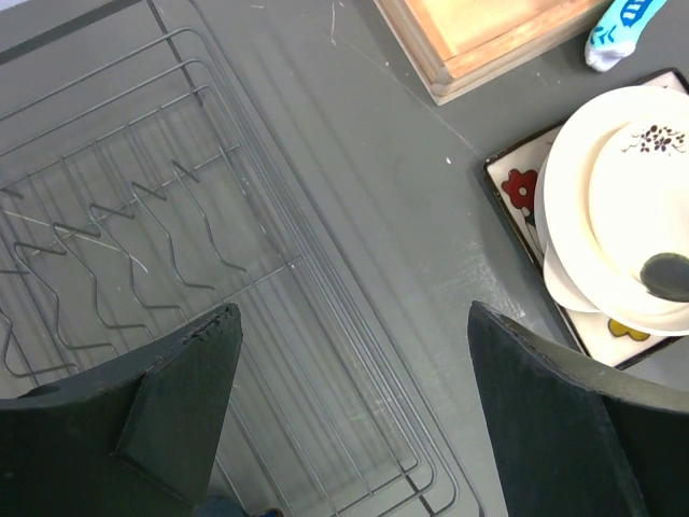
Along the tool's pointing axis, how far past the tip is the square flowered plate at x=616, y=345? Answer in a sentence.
The square flowered plate at x=616, y=345 lies ahead of the gripper tips, along the gripper axis, by 9.3 centimeters.
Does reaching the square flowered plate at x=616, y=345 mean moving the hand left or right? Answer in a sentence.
Relative to the end effector, the square flowered plate at x=616, y=345 falls on the right.
